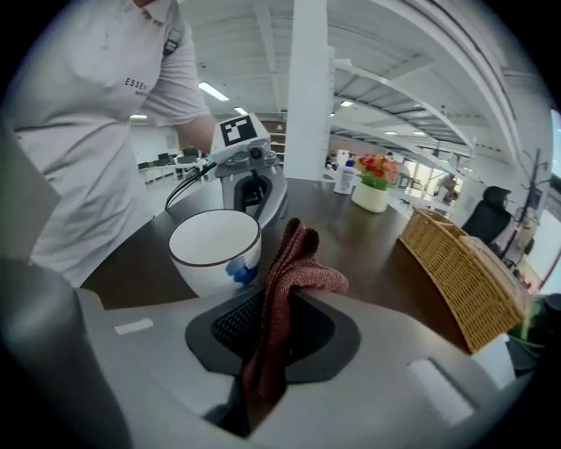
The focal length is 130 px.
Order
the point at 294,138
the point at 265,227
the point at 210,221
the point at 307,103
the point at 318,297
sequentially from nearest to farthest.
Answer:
the point at 318,297 < the point at 210,221 < the point at 265,227 < the point at 307,103 < the point at 294,138

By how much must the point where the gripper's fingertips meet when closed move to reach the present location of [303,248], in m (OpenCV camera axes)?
(0.027, -0.029, 0.001)

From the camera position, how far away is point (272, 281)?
0.095 meters

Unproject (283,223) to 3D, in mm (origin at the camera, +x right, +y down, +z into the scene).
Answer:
(9, 9, 300)

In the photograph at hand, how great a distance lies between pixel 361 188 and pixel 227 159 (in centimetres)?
42.4

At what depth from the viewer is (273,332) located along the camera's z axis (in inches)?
3.28

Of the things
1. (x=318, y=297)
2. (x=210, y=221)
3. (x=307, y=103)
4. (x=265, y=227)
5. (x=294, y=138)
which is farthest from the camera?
(x=294, y=138)

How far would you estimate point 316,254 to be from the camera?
0.222 meters

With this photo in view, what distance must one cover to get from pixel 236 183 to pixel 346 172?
45.5 cm

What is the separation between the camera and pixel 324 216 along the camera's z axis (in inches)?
13.50

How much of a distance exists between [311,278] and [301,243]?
0.029 meters

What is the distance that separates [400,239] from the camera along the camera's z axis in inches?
10.25

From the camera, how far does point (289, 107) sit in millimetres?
765

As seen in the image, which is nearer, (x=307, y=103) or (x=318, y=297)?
(x=318, y=297)

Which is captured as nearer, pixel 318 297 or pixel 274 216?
pixel 318 297

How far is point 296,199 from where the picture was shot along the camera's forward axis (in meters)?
0.427

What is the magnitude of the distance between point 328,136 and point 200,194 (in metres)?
0.810

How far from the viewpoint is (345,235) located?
27.4 cm

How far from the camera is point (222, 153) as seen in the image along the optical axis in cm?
17.4

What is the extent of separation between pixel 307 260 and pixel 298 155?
90.5 centimetres

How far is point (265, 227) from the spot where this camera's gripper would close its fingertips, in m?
0.064

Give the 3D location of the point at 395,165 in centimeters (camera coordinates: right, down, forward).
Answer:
(33.4, -15.6, 29.2)

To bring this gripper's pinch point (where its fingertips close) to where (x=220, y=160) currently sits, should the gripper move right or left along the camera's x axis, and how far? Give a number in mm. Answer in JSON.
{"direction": "left", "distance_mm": 87}

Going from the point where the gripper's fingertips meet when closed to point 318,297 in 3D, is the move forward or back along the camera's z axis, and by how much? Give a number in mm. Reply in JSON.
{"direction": "back", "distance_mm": 30}

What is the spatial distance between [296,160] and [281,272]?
3.015 feet

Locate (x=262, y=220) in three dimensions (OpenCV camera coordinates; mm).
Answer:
(-20, 1, 153)
